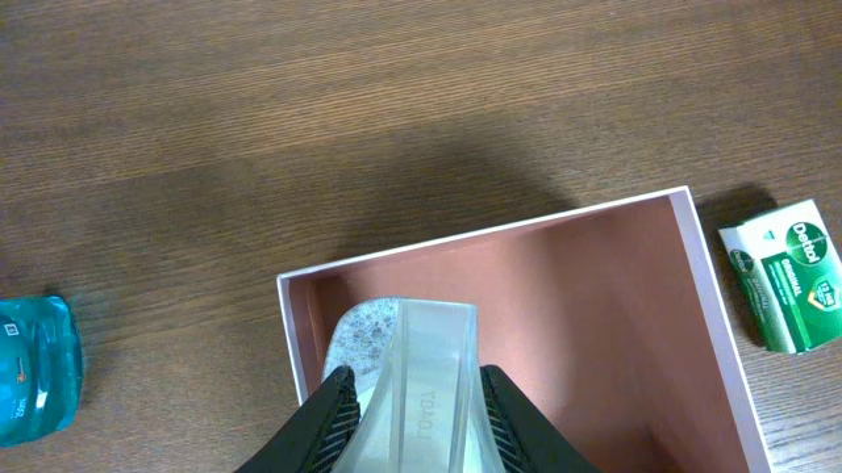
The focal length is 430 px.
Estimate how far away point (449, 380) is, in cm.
8.3
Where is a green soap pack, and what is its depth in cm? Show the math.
Pixel: (782, 251)
Edge pixels: (765, 213), (820, 343)
Apparent span = sqrt((820 - 765)**2 + (343 - 213)**2) = 141 px
Real span ~ 8.6 cm
Distance from the camera = focal length * real span / apparent span = 430 * 8.6 / 141 = 26.2 cm
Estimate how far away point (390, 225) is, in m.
0.278
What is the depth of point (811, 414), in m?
0.284
